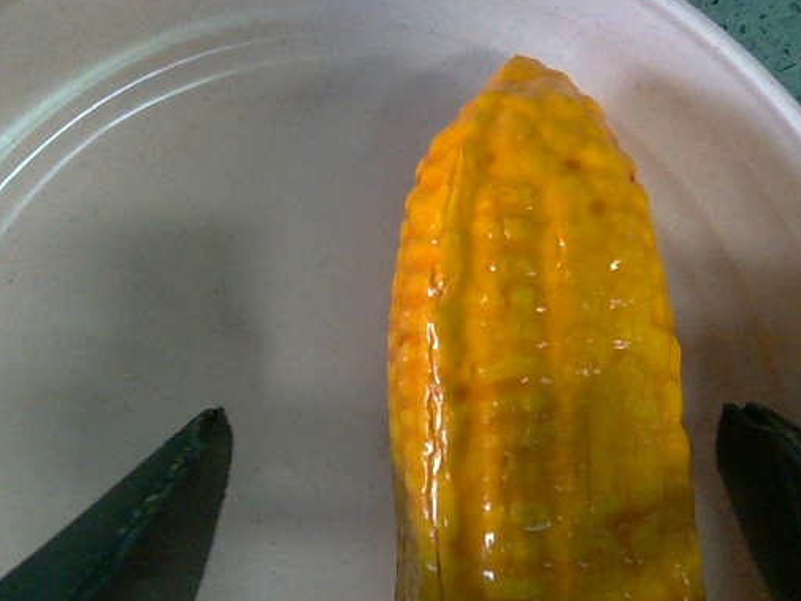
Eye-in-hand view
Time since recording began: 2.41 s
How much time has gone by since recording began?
2.41 s

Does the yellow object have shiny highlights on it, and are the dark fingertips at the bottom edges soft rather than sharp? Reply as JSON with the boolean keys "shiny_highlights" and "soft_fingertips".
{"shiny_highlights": true, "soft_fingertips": true}

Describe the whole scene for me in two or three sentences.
A glossy yellow-orange ear of corn, which looks like a toy or model, lies in a pale, round, shallow dish. Its lower end runs out of the bottom of the picture. A bit of dark green surface shows beyond the rim in the top right corner.

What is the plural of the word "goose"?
The plural of "goose" is "geese".

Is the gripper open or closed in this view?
The gripper is open.

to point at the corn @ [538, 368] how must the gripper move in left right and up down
0.9 cm right and 2.0 cm up should do it.

